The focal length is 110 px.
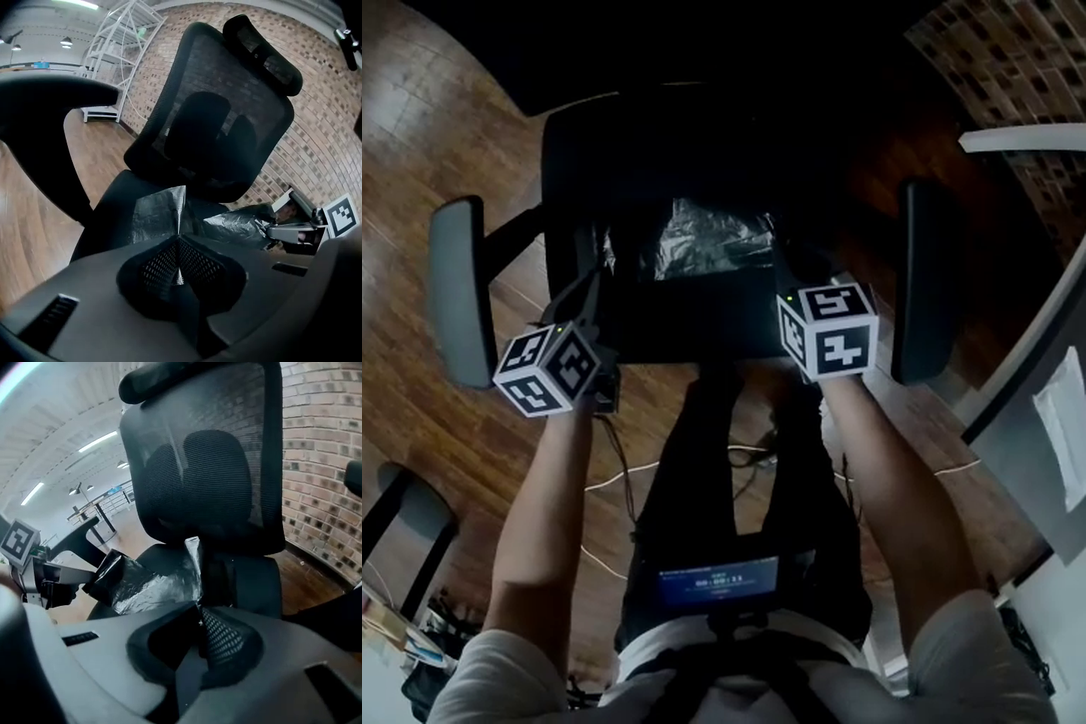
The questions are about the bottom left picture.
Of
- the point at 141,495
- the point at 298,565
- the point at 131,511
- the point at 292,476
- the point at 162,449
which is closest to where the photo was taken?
the point at 162,449

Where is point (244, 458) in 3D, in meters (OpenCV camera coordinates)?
(0.119, -0.166, 0.168)

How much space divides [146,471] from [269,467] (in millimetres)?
330

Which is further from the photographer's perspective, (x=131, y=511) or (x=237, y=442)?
(x=131, y=511)

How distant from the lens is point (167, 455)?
0.850 feet

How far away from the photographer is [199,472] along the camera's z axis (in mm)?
237

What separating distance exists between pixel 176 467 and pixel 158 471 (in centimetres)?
6.6

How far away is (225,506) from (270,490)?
10.4 cm

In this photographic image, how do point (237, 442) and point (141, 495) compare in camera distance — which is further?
point (141, 495)

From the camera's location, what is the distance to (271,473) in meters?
0.15

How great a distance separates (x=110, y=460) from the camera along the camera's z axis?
3.55 metres

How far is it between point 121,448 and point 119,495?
1929 mm

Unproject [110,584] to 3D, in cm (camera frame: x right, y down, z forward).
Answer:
(-15.3, 8.8, 22.3)

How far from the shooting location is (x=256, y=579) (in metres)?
0.23

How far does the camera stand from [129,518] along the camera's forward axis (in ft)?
9.61

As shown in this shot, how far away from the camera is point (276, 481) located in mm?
148

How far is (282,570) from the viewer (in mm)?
596

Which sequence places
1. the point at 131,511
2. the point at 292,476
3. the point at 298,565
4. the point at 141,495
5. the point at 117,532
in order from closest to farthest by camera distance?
the point at 141,495, the point at 292,476, the point at 298,565, the point at 117,532, the point at 131,511

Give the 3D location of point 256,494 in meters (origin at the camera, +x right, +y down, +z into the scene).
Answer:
(0.148, -0.098, 0.185)

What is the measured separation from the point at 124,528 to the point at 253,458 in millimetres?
2741

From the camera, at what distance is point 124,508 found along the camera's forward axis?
423.3 cm

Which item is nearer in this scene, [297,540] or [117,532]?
[297,540]

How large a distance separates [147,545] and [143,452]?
4.514 feet
